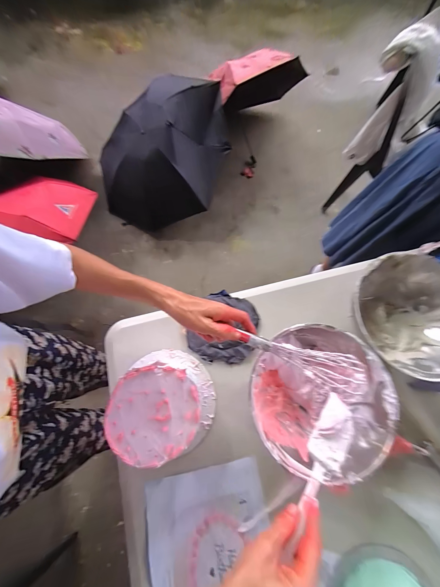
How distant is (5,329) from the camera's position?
26.4 centimetres

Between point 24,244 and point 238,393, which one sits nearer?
point 24,244

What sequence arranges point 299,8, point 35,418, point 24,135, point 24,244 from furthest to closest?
point 299,8 > point 24,135 > point 35,418 > point 24,244

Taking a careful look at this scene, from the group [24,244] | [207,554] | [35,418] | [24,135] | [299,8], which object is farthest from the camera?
[299,8]

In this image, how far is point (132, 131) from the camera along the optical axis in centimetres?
115.9

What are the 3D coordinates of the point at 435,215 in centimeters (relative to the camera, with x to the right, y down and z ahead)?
(58.0, -21.0, 60.9)

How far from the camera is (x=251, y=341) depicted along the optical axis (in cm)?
33.5

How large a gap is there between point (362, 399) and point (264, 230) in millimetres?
1106

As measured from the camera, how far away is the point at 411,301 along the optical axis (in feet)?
1.658

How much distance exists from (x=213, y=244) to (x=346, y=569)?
4.144 feet

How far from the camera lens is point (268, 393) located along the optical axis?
443mm

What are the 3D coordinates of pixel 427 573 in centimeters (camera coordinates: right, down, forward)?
(34.7, 46.9, 37.9)

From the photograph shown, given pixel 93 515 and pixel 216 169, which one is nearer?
pixel 93 515

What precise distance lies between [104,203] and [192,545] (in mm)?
1696

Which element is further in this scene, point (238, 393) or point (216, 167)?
point (216, 167)

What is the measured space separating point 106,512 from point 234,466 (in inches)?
37.43

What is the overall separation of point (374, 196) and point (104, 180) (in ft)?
4.885

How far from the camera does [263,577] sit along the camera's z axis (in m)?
0.201

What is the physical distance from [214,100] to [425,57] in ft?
2.742

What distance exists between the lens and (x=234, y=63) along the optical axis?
111.5 cm

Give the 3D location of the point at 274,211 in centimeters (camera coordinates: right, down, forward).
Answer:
(33.7, -50.9, 140.2)

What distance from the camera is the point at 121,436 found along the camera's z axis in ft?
1.157

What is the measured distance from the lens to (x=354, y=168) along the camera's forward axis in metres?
1.141
